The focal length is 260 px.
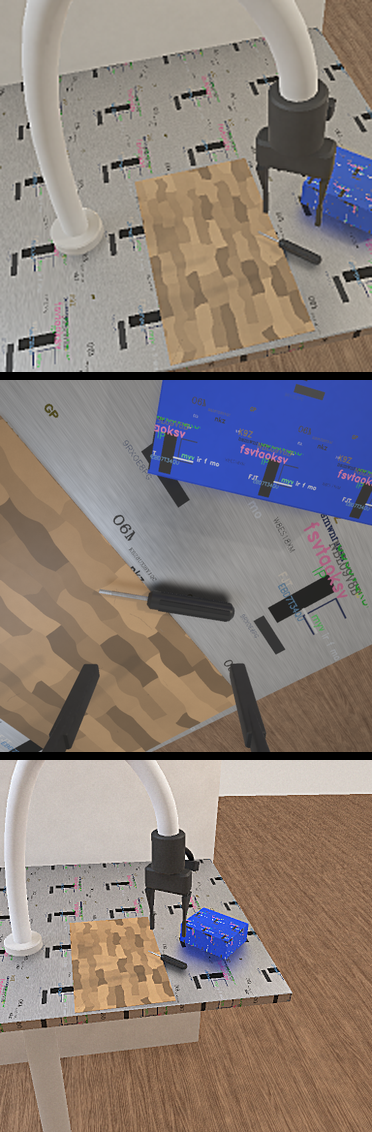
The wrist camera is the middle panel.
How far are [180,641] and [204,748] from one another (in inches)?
71.81

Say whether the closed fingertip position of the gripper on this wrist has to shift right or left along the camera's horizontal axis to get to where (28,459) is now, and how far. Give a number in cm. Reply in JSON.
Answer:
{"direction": "left", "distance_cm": 9.8}

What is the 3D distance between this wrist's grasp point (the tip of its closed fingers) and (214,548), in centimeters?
10.4

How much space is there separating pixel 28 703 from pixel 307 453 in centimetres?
32.5

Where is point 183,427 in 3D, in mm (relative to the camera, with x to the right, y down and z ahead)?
(-1, -70, 129)

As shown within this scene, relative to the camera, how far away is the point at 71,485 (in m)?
0.19

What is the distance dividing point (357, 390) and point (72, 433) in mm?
169

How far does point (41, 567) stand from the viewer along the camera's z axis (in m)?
0.21

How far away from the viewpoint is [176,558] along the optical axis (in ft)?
0.70

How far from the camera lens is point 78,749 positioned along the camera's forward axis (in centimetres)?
29.0

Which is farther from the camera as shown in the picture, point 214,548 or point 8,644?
point 8,644

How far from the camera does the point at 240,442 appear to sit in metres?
0.13

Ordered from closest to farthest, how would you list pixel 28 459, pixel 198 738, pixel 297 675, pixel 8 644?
pixel 28 459, pixel 8 644, pixel 297 675, pixel 198 738

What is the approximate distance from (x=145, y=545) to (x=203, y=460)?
0.300 ft

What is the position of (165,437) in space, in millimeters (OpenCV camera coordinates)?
(-10, -65, 131)

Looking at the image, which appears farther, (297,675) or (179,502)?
(297,675)

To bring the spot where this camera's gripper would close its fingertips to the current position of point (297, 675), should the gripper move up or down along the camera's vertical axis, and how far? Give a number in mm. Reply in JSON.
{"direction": "down", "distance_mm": 53}

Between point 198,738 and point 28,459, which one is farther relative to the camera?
point 198,738

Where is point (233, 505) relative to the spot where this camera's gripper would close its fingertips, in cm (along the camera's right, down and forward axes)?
(4.8, -10.5, 5.3)

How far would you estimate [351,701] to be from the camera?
1568 millimetres

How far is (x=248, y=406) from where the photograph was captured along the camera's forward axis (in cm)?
12.7

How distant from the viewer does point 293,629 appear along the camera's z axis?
0.794 feet

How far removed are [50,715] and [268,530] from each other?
0.28 metres

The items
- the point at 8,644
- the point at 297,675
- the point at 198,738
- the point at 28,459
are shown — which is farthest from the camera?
the point at 198,738

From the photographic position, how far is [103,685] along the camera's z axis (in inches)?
10.11

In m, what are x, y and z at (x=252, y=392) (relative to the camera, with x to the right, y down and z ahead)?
(0.032, -0.084, 0.125)

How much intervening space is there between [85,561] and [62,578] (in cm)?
2.6
